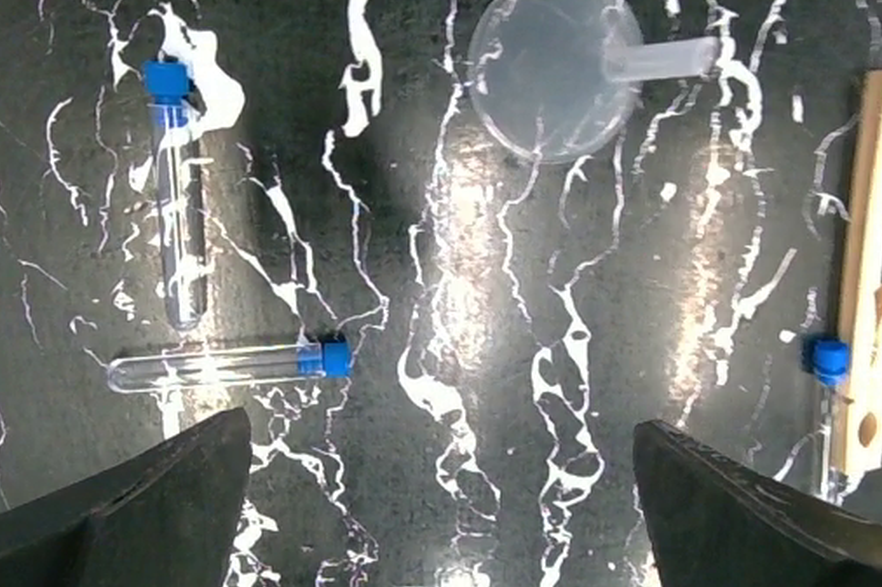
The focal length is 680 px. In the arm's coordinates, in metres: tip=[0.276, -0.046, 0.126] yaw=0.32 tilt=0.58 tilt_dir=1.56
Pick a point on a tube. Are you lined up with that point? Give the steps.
Tube: pixel (225, 366)
Spot straight below the gripper: (385, 298)
Offset right in the picture: about -0.060 m
Offset up in the picture: about -0.023 m
Picture right, in the arm's axes = (cos(yaw), sin(yaw)) = (cos(0.32), sin(0.32)) = (0.949, 0.315)
Picture up, in the arm's axes = (-sin(yaw), cos(yaw)) = (-0.315, 0.949)
Move = offset right * picture right + offset up * picture up = -0.060 * (0.949, 0.315) + (-0.023) * (-0.315, 0.949) = (-0.050, -0.041) m
New position = tip + move = (0.276, -0.046) + (-0.050, -0.041) = (0.226, -0.087) m
Distance to move = sqrt((-0.050)^2 + (-0.041)^2) = 0.065 m
Lined up (within 0.02 m)? 0.065 >= 0.02, so no
